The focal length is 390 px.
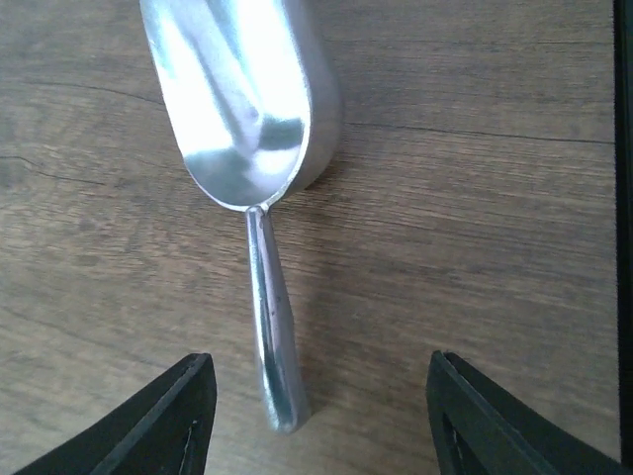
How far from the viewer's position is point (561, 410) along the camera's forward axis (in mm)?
105

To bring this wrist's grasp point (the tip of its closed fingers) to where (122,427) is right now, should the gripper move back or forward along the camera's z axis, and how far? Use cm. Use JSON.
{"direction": "back", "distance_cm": 3.6}

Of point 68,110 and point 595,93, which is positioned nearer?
point 595,93

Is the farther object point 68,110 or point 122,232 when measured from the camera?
point 68,110

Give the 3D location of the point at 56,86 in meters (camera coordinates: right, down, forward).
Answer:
(-0.129, -0.075, 0.191)

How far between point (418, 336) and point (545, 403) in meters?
0.038

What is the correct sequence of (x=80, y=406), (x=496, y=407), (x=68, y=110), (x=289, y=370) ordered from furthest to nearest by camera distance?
1. (x=68, y=110)
2. (x=80, y=406)
3. (x=289, y=370)
4. (x=496, y=407)

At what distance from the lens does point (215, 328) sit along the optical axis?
0.445 ft

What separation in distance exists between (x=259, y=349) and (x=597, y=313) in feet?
0.321

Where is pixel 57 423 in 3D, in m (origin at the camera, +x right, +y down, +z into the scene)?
(-0.094, 0.068, 0.140)

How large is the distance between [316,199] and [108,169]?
3.81 inches

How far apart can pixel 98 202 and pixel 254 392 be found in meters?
0.105

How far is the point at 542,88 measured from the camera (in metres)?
0.131

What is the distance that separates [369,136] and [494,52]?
5.4 cm

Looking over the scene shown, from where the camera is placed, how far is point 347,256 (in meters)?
0.131

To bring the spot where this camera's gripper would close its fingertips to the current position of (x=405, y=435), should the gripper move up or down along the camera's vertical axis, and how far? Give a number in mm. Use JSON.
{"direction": "down", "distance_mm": 24}

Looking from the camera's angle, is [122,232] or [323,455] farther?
[122,232]

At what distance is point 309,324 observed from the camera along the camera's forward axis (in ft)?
0.420

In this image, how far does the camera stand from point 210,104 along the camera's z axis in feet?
0.430

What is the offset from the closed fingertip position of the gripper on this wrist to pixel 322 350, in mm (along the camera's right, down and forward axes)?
(1, 2, 29)

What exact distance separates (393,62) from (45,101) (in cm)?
17.0

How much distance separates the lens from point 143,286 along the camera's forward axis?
147 millimetres

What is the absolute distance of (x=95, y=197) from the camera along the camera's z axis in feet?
0.542

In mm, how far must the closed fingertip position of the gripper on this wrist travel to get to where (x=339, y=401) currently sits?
30

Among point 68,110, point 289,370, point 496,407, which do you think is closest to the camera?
point 496,407

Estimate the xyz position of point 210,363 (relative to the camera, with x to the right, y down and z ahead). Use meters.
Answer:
(-0.025, 0.030, 0.093)

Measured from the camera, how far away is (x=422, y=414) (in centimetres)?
11.3
